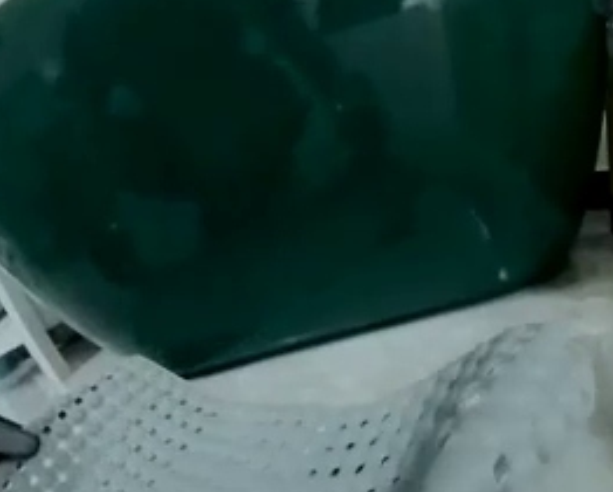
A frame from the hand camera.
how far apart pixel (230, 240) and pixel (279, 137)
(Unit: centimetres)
It's about 13.0 cm.

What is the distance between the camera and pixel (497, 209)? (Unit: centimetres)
I'd say 39.0 cm.

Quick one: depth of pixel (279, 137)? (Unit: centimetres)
I'd estimate 39.2 cm.

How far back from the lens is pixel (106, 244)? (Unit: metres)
Roughly 0.463 m.

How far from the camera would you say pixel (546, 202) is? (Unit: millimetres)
384 mm or so.

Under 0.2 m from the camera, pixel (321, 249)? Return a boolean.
False

